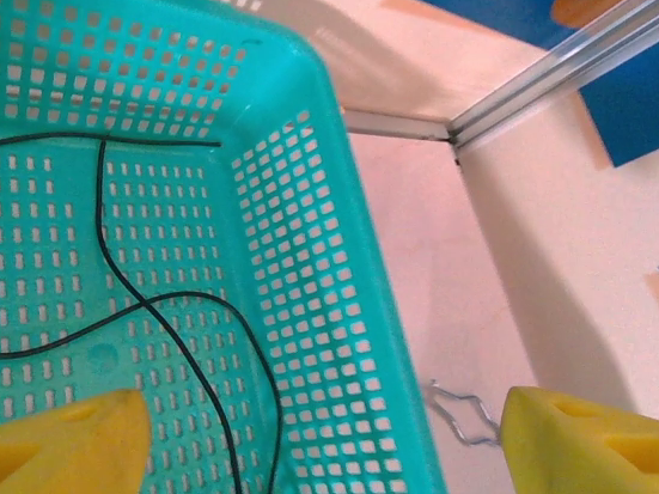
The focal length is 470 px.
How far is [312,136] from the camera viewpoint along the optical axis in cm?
29.4

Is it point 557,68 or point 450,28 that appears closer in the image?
point 450,28

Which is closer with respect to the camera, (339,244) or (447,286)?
(339,244)

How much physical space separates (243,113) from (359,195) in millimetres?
109

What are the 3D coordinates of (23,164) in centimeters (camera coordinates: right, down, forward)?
(-17.9, -4.8, 26.7)

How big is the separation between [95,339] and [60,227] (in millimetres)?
68

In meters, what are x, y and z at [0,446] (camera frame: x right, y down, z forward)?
(-0.051, 0.031, 0.071)

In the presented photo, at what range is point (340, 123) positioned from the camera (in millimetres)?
291

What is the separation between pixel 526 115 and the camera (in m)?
0.562

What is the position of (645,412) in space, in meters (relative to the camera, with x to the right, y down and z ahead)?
(0.330, 0.173, 0.499)

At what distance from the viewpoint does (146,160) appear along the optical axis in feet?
1.029

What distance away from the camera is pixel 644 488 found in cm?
5.9

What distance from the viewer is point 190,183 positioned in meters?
0.329

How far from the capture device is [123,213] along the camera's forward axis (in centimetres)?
29.3

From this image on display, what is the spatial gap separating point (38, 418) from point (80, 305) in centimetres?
20.8

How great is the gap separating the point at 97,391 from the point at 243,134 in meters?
0.189

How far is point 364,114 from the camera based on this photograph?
0.507 metres

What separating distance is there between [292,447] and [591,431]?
0.252 meters

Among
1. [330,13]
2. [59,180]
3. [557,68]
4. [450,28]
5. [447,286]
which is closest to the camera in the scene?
[59,180]

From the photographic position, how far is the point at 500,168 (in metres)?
0.597

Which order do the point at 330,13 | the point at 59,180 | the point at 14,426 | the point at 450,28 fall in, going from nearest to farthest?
1. the point at 14,426
2. the point at 59,180
3. the point at 330,13
4. the point at 450,28

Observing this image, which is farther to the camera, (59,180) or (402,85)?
(402,85)

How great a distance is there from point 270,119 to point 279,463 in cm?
22.4
